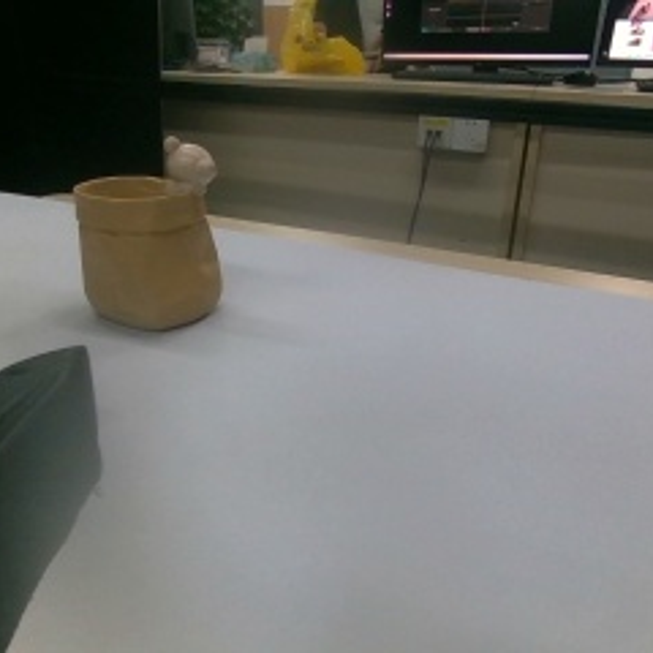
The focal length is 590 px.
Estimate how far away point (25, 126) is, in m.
1.272
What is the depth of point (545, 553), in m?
0.200
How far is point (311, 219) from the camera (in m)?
1.698
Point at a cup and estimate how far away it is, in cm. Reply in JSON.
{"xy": [148, 254], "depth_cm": 32.8}
